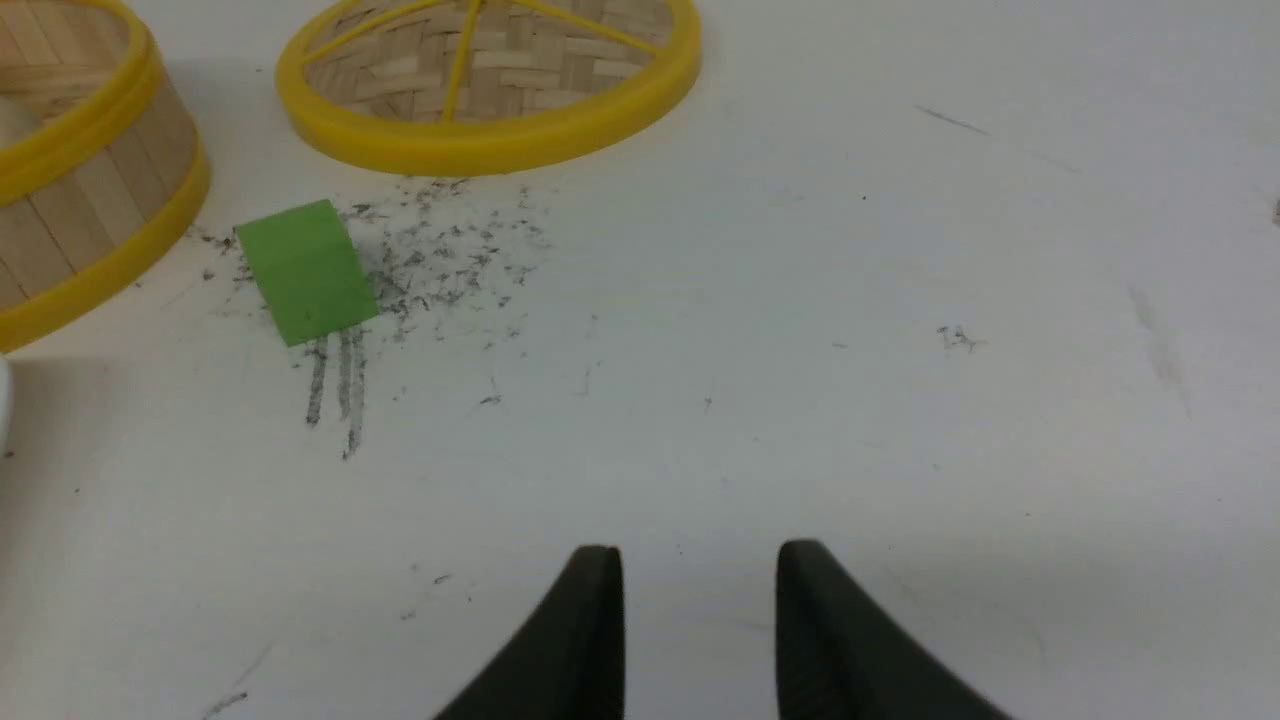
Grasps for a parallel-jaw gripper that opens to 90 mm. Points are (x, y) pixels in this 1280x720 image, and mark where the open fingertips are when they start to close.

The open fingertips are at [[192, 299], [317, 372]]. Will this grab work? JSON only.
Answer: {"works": false, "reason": "slips"}

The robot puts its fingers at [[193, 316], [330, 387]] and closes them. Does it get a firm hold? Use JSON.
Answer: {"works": false, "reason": "slips"}

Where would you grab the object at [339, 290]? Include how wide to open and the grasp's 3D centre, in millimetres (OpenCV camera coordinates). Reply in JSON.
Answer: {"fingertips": [[238, 317], [390, 266]], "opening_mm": 57, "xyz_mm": [-129, -32, 343]}

